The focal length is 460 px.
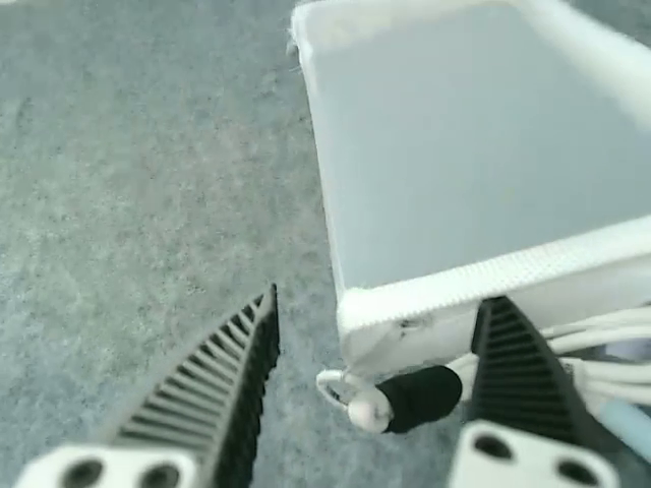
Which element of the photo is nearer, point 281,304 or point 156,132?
point 281,304

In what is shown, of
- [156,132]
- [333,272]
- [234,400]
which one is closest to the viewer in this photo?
[234,400]

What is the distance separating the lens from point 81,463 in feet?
0.237

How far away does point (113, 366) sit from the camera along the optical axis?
224 mm

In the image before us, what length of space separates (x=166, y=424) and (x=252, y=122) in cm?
21.9

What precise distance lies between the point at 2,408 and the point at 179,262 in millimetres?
114

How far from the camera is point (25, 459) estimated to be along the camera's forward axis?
21.4 centimetres

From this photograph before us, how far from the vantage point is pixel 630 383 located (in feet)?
0.552

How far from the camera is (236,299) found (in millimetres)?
221

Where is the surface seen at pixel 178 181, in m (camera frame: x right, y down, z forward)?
(-0.084, -0.038, 0.265)

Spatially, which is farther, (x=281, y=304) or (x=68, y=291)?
(x=68, y=291)

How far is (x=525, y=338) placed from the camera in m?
0.099

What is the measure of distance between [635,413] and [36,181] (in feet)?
1.130

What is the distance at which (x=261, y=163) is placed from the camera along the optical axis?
0.257 meters

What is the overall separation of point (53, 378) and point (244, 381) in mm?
186

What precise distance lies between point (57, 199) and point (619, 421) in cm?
31.4

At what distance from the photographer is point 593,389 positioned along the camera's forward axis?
0.170 metres

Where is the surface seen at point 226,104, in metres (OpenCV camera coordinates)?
(-0.061, -0.089, 0.286)

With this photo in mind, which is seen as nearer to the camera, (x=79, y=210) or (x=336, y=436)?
(x=336, y=436)

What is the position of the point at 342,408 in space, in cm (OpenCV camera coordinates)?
(0.7, 6.6, 18.9)

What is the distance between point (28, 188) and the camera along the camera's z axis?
0.982ft

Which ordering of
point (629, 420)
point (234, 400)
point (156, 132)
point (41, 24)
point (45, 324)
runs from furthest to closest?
point (41, 24) > point (156, 132) > point (45, 324) > point (629, 420) > point (234, 400)

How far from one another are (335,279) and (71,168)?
0.203 m
